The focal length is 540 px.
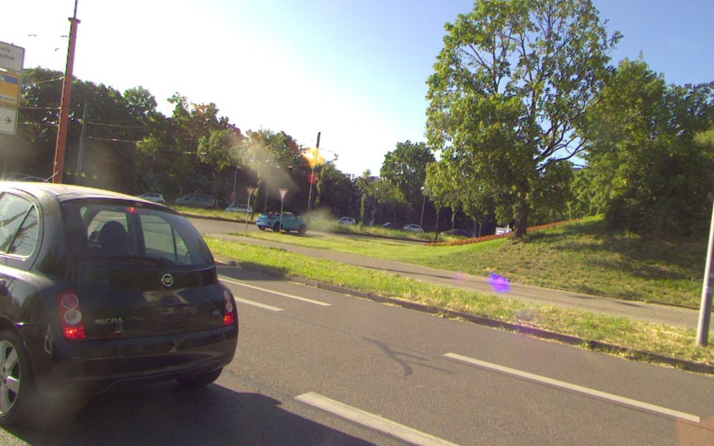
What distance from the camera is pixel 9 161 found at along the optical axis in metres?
67.4

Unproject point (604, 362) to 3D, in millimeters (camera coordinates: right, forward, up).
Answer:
(3742, 8031, -2037)

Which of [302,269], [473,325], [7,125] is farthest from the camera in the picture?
[7,125]

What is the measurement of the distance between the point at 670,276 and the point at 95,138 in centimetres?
6238

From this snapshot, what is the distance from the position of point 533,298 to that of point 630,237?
28.7 feet

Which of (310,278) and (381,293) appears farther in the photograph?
(310,278)

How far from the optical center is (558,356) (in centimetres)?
809

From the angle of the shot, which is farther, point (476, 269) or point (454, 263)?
point (454, 263)

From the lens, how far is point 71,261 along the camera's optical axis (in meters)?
3.57

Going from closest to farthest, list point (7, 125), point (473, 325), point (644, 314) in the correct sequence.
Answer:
point (473, 325) → point (644, 314) → point (7, 125)

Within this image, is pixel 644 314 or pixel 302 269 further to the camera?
pixel 302 269

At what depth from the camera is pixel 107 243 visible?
186 inches

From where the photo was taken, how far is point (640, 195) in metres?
20.5

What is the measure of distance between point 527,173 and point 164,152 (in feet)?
202

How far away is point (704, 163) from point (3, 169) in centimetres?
7069

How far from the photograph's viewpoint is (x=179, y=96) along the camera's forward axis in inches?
3025

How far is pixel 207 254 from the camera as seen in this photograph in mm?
4470

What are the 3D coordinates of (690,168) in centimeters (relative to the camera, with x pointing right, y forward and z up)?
(1222, 1941, 194)

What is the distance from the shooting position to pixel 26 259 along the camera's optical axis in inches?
169

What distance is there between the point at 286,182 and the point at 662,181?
6052 cm

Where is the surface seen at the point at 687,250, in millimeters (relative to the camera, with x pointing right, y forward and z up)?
(11379, 18173, -925)

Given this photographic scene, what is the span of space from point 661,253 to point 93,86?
219 ft

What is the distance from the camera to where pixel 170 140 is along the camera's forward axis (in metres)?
74.2
